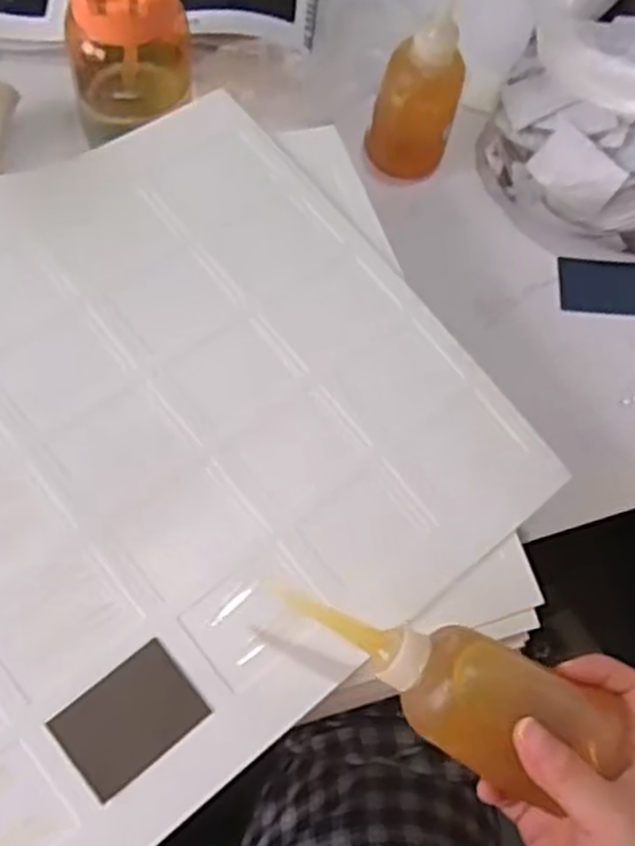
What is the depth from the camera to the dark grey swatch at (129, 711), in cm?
40.6
